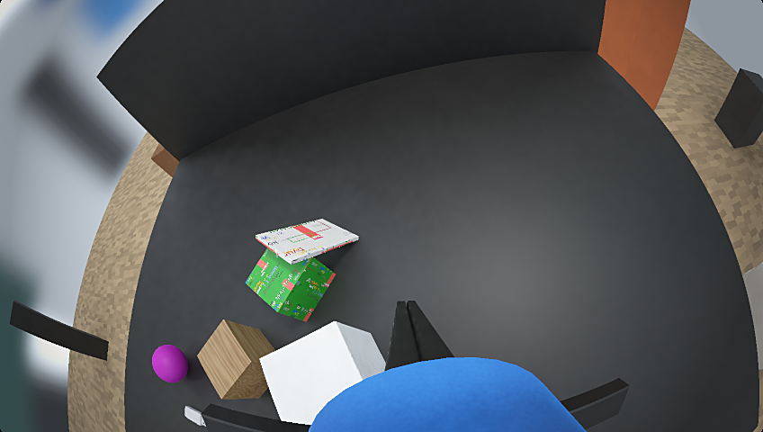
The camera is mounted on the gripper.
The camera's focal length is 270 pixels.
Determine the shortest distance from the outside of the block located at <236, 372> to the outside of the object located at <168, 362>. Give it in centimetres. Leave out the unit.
9

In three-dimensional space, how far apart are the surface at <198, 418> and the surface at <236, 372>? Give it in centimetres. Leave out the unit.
16

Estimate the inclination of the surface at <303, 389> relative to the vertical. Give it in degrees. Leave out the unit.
90

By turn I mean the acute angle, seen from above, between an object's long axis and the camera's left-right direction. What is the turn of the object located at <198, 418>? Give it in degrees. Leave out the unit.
2

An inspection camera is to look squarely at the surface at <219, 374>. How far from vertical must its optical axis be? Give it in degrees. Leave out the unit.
0

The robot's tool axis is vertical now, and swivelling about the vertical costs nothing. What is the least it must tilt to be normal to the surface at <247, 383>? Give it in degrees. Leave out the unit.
90

